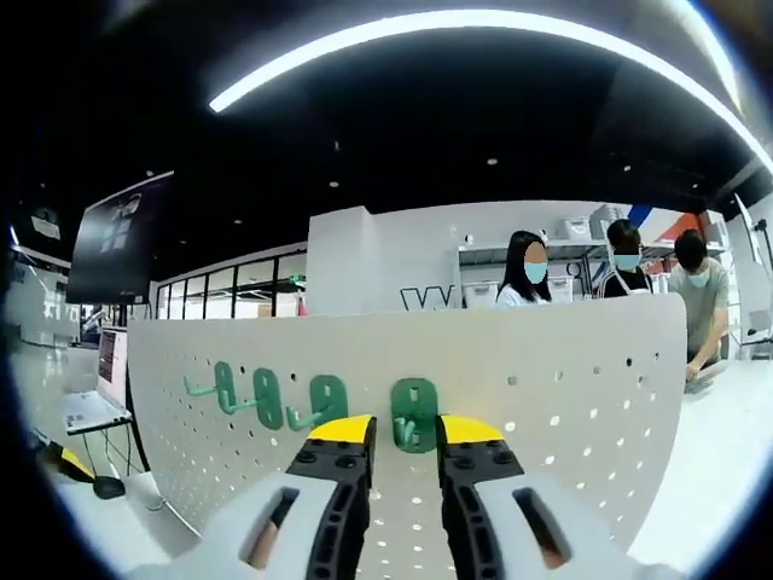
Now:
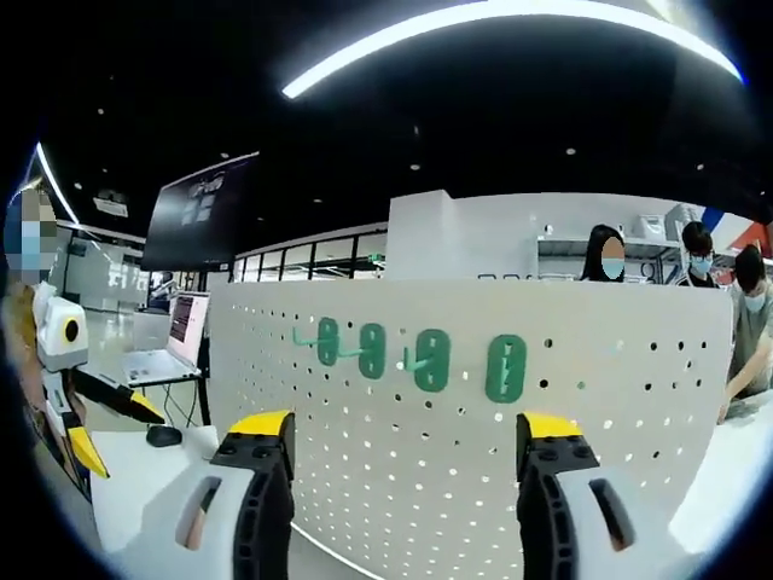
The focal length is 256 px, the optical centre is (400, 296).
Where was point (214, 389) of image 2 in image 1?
[143, 434]
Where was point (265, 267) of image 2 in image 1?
[189, 294]
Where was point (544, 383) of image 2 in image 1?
hidden
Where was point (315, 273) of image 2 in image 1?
[239, 298]
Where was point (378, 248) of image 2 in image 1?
[299, 269]
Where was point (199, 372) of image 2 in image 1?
[129, 415]
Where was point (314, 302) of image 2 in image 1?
[209, 344]
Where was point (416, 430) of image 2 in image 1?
hidden
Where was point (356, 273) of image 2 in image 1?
[278, 296]
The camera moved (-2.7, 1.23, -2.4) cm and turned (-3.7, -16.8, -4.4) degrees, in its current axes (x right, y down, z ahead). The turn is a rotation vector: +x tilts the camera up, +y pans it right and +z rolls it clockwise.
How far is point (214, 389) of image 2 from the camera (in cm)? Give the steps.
Same point in image 1: (143, 434)
Lens distortion: too large to triangulate
Estimated depth ≈ 38.9 cm
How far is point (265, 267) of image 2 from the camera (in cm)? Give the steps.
Same point in image 1: (189, 294)
Lens distortion: too large to triangulate
Estimated depth ≈ 536.5 cm
